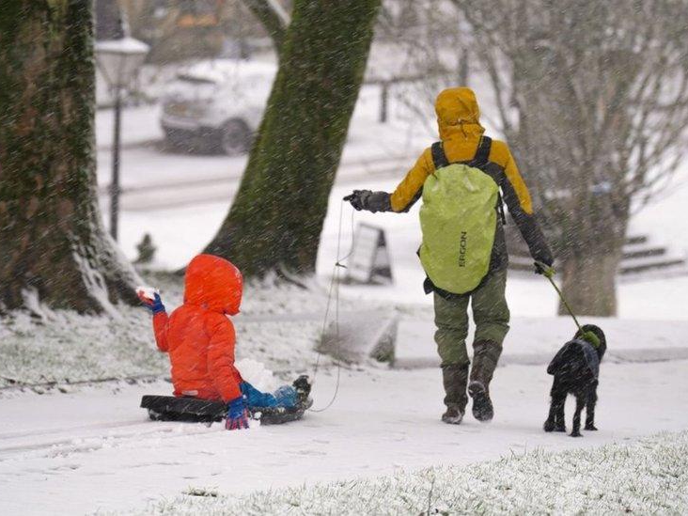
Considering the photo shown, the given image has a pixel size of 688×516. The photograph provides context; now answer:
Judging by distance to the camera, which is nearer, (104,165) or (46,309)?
(46,309)

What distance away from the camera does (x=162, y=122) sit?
61106 millimetres

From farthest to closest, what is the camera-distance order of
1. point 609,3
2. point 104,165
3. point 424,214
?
point 104,165, point 609,3, point 424,214

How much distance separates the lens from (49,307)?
1780 centimetres

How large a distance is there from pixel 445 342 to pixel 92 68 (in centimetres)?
516

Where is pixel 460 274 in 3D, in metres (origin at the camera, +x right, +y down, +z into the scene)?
(0.58, 0.08, 13.39)

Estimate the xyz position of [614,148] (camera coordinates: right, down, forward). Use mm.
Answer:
(3263, -1317, 32532)

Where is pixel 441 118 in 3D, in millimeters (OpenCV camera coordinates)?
(482, -689, 13347)

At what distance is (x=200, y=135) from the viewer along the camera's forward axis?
6169cm

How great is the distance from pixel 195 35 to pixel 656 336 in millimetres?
38691

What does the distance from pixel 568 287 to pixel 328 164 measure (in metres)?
12.3

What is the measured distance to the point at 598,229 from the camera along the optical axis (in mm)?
32659

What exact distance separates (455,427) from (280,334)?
6021 mm

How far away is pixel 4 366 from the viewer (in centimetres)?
1573

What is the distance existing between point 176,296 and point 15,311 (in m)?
4.07

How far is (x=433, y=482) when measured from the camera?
32.6 feet

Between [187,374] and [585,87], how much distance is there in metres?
19.4

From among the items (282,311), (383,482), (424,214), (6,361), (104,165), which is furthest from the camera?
(104,165)

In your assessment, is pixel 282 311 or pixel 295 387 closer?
pixel 295 387

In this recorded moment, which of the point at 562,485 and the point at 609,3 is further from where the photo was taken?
the point at 609,3

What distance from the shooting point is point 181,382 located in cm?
1284

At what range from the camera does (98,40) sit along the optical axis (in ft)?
110

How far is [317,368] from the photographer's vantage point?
18159 mm
